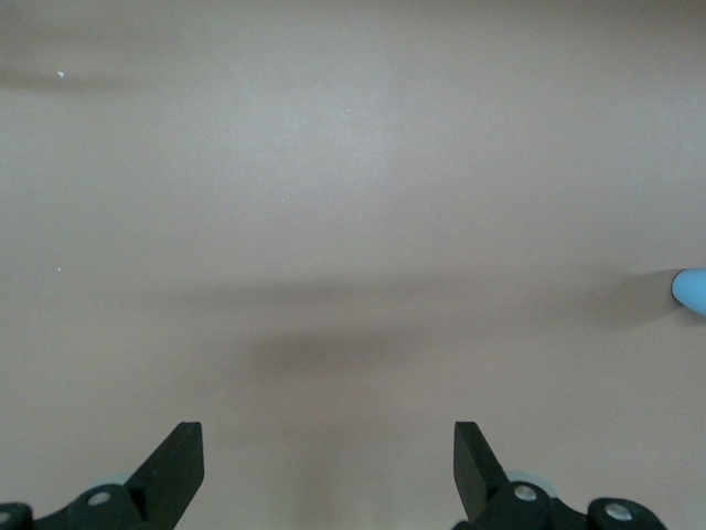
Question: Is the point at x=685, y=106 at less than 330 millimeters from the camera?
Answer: no

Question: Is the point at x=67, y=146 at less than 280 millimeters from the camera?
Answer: no

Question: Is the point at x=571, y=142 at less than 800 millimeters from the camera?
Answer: yes

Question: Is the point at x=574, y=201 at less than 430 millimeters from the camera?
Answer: no

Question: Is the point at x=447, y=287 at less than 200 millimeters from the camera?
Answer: no

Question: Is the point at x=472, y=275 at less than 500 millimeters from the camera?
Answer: no

